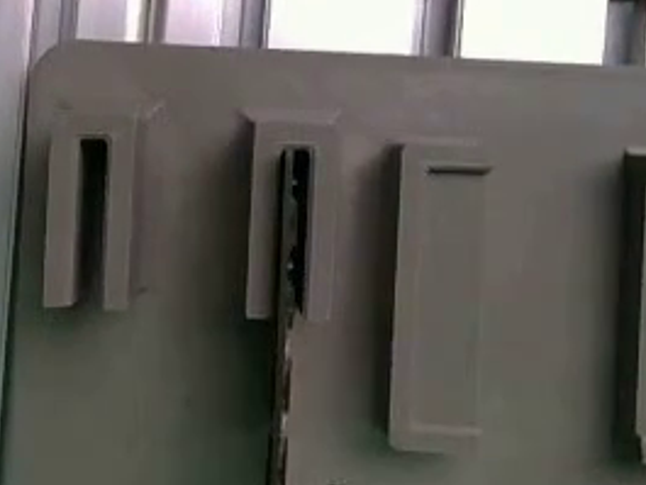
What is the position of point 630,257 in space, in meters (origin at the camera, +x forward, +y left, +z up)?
(0.201, -0.060, -0.002)

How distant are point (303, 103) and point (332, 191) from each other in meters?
0.03

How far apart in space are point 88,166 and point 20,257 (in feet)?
0.11

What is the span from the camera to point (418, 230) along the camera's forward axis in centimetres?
18.9

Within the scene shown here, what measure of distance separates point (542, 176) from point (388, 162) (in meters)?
0.03

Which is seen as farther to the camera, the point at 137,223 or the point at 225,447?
the point at 225,447

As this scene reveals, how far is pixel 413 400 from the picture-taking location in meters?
0.19

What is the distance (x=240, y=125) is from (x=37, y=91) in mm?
41

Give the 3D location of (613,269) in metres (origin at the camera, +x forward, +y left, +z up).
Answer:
(0.205, -0.057, -0.005)

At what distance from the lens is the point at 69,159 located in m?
0.17

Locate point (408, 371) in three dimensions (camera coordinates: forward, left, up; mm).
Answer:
(192, -16, -24)

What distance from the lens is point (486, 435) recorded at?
8.14 inches

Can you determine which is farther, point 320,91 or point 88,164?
point 320,91

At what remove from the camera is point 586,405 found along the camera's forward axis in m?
0.21

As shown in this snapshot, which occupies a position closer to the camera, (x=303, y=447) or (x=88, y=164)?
(x=88, y=164)

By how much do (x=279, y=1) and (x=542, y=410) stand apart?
98 mm

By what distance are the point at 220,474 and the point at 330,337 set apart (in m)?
0.04

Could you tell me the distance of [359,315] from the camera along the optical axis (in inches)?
7.87

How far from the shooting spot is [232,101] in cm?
19.2

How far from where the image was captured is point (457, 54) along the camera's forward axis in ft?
0.66

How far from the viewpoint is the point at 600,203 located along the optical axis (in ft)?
0.67
